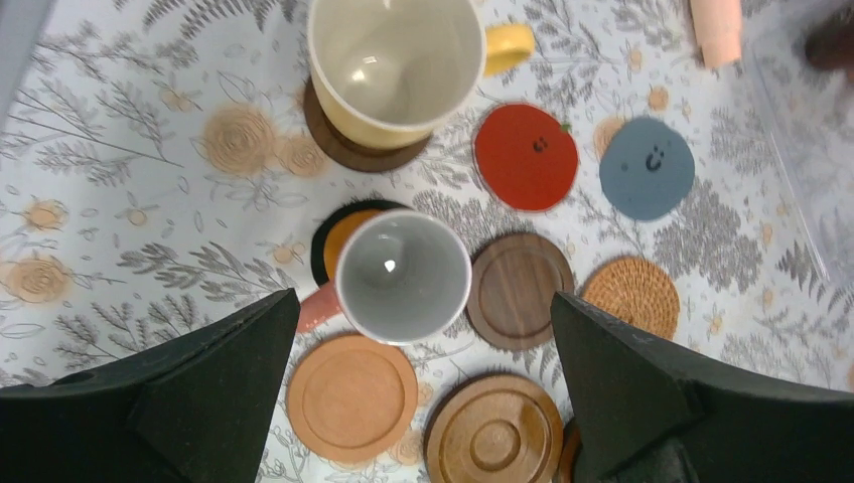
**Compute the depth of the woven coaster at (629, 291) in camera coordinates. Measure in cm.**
Its depth is about 34.9 cm.

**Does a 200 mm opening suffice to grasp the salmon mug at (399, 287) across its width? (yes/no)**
Yes.

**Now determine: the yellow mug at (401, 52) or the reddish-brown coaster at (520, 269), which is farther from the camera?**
The reddish-brown coaster.

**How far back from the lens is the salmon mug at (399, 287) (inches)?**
Maybe 11.5 in.

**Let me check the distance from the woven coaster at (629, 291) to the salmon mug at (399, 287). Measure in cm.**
I'd say 19.2 cm.

